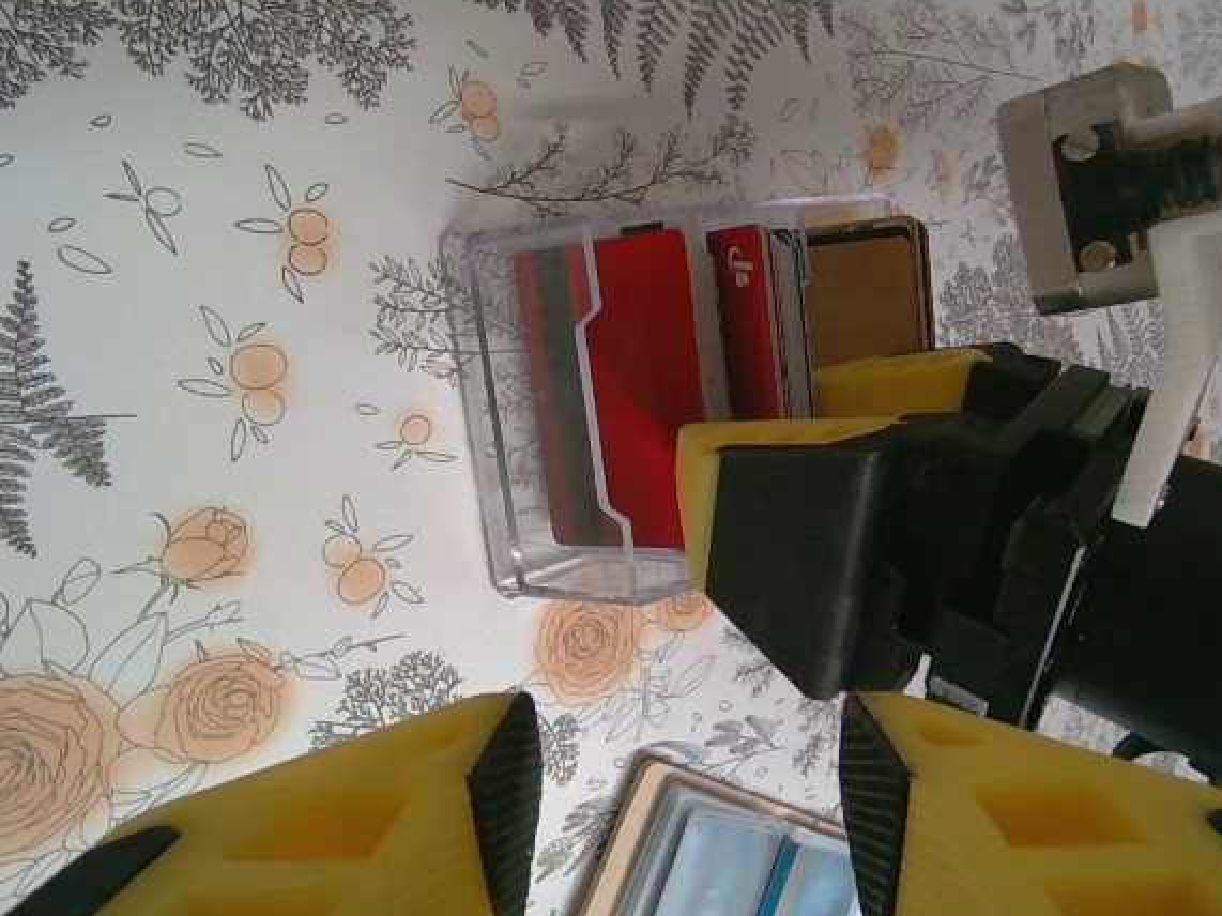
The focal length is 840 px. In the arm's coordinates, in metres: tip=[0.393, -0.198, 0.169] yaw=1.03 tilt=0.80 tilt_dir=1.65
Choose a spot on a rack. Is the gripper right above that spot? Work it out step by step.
Rack: pixel (499, 426)
Going straight down, the gripper lands at: (301, 557)
Error right in the picture ≈ 0.056 m
Error up in the picture ≈ 0.031 m
Picture right, in the arm's axes = (cos(yaw), sin(yaw)) = (cos(1.03), sin(1.03)) = (0.515, 0.857)
Picture up, in the arm's axes = (-sin(yaw), cos(yaw)) = (-0.857, 0.515)
Move = error right * picture right + error up * picture up = 0.056 * (0.515, 0.857) + 0.031 * (-0.857, 0.515) = (0.002, 0.064) m
New position = tip + move = (0.393, -0.198) + (0.002, 0.064) = (0.395, -0.134) m
Distance to move = sqrt(0.002^2 + 0.064^2) = 0.064 m
Lined up (within 0.02 m)? 0.064 >= 0.02, so no
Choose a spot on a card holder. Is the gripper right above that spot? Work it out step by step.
Card holder: pixel (711, 876)
Going straight down, the gripper lands at: (301, 557)
Error right in the picture ≈ 0.130 m
Error up in the picture ≈ -0.126 m
Picture right, in the arm's axes = (cos(yaw), sin(yaw)) = (cos(1.03), sin(1.03)) = (0.515, 0.857)
Picture up, in the arm's axes = (-sin(yaw), cos(yaw)) = (-0.857, 0.515)
Move = error right * picture right + error up * picture up = 0.130 * (0.515, 0.857) + (-0.126) * (-0.857, 0.515) = (0.175, 0.047) m
New position = tip + move = (0.393, -0.198) + (0.175, 0.047) = (0.568, -0.151) m
Distance to move = sqrt(0.175^2 + 0.047^2) = 0.181 m
Lined up (within 0.02 m)? 0.181 >= 0.02, so no
